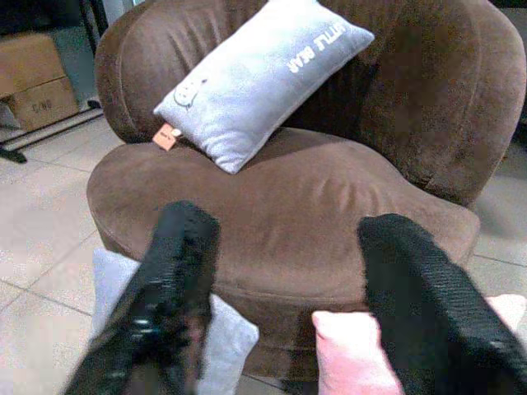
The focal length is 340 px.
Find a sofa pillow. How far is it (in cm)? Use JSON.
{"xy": [249, 84], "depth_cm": 63.6}
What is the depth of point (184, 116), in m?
0.68
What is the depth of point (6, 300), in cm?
91.2
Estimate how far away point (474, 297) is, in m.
0.06
